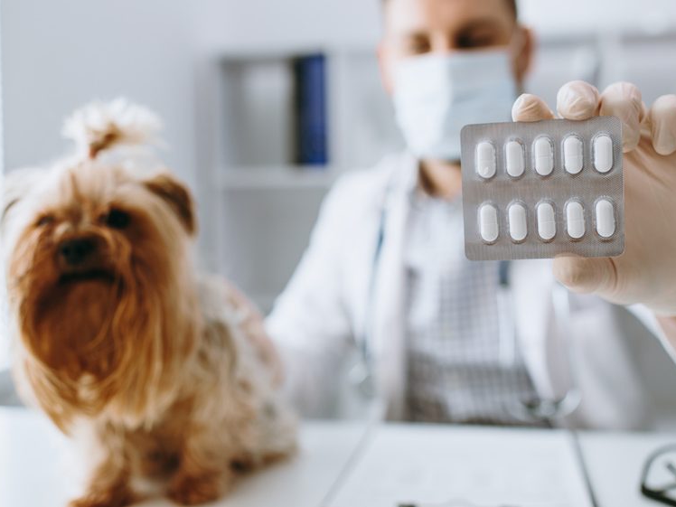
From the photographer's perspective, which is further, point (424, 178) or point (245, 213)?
point (245, 213)

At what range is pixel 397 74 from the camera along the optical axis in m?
1.24

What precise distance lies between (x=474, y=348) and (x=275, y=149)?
1.18 m

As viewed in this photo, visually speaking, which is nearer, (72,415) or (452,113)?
(72,415)

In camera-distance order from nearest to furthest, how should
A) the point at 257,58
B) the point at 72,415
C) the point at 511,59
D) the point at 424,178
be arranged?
the point at 72,415, the point at 511,59, the point at 424,178, the point at 257,58

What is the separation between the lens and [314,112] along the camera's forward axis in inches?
89.3

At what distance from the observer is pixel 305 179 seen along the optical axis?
7.47ft

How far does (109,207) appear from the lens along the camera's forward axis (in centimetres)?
72

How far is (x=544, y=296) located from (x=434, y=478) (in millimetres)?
585

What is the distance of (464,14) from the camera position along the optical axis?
130 centimetres

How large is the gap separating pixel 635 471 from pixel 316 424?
0.50 metres

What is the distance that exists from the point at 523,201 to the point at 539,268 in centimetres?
97

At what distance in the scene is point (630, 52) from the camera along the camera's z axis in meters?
2.20

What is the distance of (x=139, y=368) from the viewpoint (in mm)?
714

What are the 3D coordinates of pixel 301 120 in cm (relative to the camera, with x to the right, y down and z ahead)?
(-12, -44, 227)

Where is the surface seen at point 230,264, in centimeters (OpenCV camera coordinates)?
(-39, 4, 243)

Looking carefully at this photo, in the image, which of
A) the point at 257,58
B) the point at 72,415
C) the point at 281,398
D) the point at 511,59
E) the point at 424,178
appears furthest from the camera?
the point at 257,58

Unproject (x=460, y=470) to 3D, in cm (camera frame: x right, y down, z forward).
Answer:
(16, 29, 90)

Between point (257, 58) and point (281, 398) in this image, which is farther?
point (257, 58)

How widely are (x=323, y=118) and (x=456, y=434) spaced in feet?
4.70

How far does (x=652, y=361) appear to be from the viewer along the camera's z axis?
2.22m

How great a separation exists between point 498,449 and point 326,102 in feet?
5.01

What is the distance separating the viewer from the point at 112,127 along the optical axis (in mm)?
755
